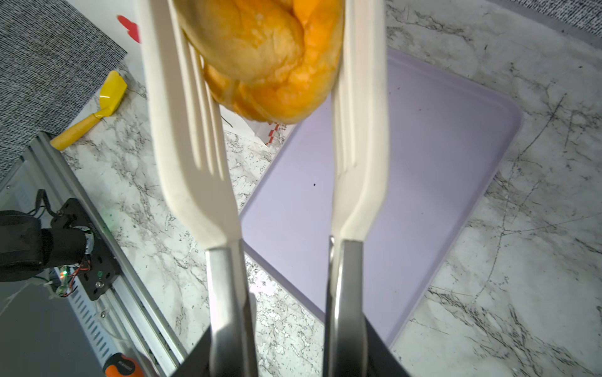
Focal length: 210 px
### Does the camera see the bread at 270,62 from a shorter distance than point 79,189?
Yes.

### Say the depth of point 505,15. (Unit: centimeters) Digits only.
32.0

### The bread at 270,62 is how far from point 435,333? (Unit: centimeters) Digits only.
34.8

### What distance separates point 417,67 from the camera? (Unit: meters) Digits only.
0.334

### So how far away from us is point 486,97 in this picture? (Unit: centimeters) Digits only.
30.2

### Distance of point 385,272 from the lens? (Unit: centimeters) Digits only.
29.0

